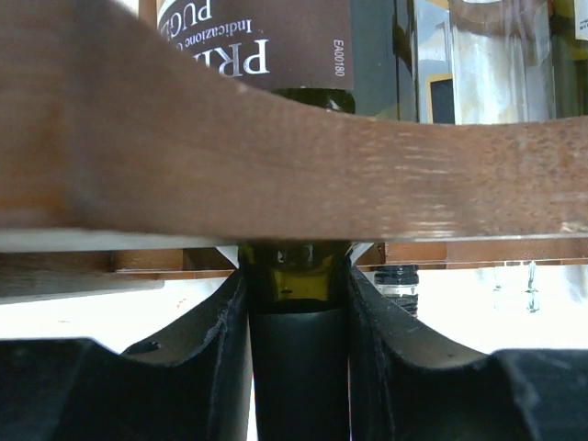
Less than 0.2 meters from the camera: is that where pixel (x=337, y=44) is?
Yes
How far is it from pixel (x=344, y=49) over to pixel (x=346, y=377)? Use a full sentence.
distance from pixel (x=344, y=49) to pixel (x=346, y=377) is roughly 0.089 meters
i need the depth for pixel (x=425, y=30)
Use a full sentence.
The picture puts pixel (x=425, y=30) at a depth of 0.252 meters.
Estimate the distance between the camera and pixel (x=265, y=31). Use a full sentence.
The depth of pixel (x=265, y=31) is 0.086 meters.
